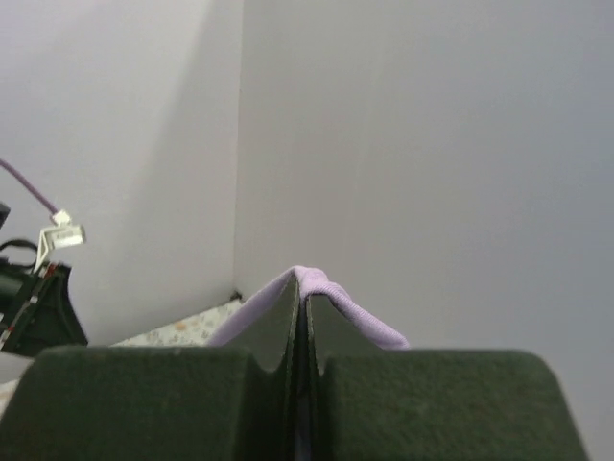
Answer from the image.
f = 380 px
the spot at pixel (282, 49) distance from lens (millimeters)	777
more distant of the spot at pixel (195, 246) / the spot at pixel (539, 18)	spot at pixel (195, 246)
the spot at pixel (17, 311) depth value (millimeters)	427
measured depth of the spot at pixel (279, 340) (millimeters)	84
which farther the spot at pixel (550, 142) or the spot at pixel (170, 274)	spot at pixel (170, 274)
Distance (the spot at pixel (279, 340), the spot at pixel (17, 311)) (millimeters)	478
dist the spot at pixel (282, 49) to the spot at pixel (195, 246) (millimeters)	535
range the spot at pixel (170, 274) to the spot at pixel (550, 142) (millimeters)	873
